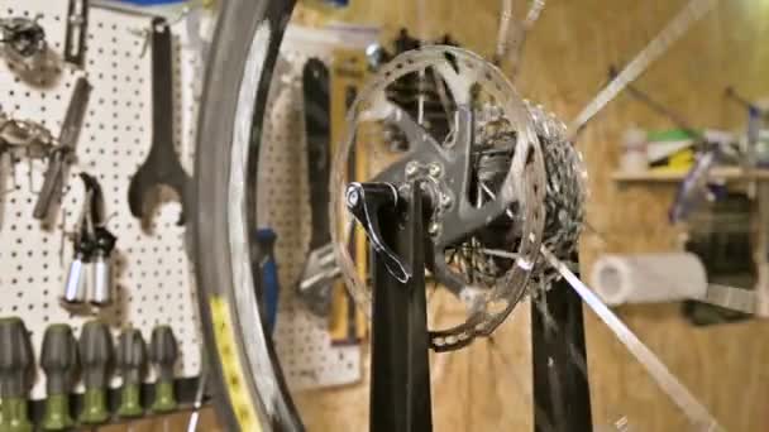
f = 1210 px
Looking at this photo, what's the depth of the hanging tool located at [319, 190]?
a. 2344 millimeters b. 1201 millimeters
b
From the viewpoint of this shot, is the blue tool located at [268, 278] under 2000 millimeters away?
a. Yes b. No
a
How far into the scene is the yellow tool located at [342, 100], counting from the camera?
a. 1224 millimeters b. 2304 millimeters
a
How far does the camera sit from the spot at pixel [426, 214]?
a. 404 millimeters b. 200 millimeters c. 818 millimeters d. 99 millimeters
c
